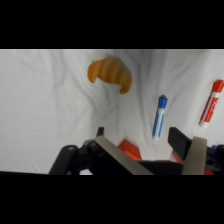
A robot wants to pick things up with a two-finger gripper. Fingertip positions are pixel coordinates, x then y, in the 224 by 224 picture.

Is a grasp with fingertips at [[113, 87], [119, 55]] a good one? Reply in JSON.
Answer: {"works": true}

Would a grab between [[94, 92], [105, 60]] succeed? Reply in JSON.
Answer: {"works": false, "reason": "finger_hits_object"}

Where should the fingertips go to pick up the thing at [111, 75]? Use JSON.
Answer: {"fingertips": [[106, 87], [118, 54]]}

